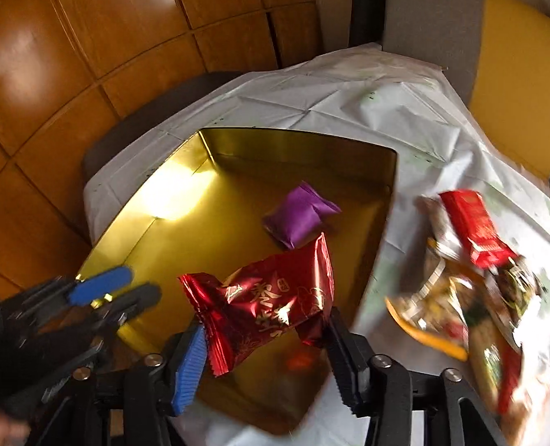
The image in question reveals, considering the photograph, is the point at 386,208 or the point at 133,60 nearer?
the point at 386,208

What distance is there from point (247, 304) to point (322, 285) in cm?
3.4

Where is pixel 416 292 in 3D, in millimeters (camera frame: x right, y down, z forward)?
(112, 52, 170)

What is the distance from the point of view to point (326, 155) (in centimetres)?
29.1

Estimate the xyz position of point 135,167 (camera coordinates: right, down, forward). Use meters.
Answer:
(-0.268, -0.112, 0.428)

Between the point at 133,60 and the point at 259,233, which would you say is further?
the point at 133,60

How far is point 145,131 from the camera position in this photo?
0.54 meters

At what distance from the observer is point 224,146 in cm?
35.6

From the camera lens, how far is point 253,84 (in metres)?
0.55

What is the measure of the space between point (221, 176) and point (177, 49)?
29.25 inches

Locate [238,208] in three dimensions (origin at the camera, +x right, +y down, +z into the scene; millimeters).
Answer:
(-43, -17, 297)

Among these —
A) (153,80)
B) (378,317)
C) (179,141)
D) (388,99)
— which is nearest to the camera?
(378,317)

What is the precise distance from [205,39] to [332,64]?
533mm

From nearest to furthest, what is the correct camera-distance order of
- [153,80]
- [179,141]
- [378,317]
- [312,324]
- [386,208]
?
[312,324], [378,317], [386,208], [179,141], [153,80]

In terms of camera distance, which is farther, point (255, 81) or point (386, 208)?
point (255, 81)

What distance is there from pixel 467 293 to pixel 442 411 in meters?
0.16

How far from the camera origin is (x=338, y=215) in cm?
26.2

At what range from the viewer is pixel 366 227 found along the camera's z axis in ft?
0.81

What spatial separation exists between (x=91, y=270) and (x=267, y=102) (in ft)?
1.39

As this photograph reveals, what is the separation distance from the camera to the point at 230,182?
0.33 metres

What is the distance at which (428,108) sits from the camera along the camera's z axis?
372mm

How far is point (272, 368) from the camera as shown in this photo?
180mm

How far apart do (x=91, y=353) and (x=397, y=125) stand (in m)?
0.45
